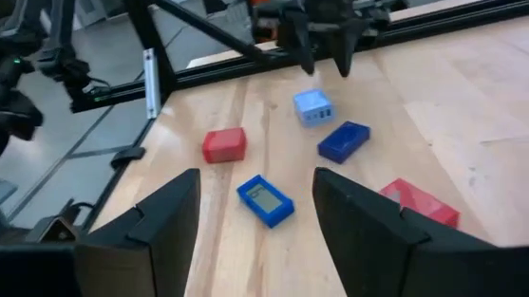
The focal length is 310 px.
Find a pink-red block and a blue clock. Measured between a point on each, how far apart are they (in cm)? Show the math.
Pink-red block: pixel (413, 198), depth ≈ 26.5 cm
Blue clock: pixel (268, 202), depth ≈ 33.0 cm
Offset in the image plane ≈ 11.9 cm
Depth offset = 33.0 - 26.5 = 6.5 cm
Straight-line distance = √(offset in the image plane² + depth offset²) = √(11.9² + 6.5²) = 13.6 cm
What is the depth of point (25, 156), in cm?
266.2
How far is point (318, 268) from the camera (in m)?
0.267
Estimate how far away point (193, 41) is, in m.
3.622
